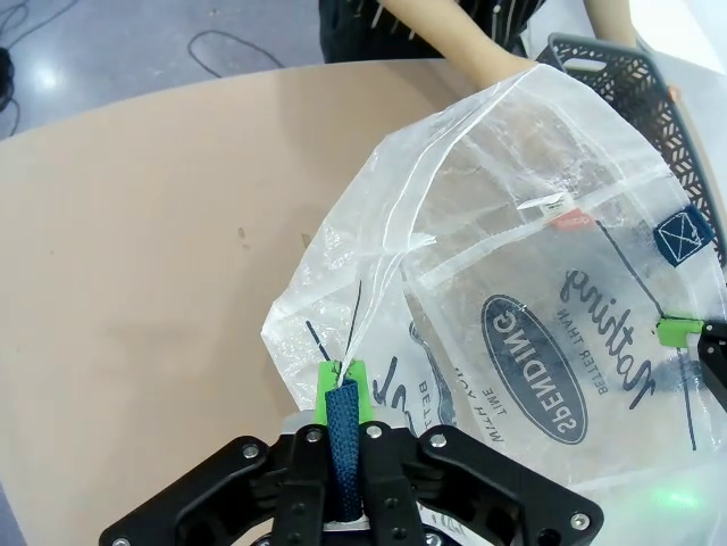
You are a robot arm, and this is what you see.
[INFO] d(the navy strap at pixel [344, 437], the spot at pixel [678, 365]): 7.5 in
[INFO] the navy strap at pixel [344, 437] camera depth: 4.3 in
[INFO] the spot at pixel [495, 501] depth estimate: 3.4 in
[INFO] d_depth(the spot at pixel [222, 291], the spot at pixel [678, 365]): 6.6 in
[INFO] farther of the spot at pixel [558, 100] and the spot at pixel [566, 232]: the spot at pixel [566, 232]
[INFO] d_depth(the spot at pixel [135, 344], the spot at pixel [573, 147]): 6.0 in
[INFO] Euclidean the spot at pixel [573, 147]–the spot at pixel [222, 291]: 11.7 in
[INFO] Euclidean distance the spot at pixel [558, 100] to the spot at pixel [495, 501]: 6.6 in
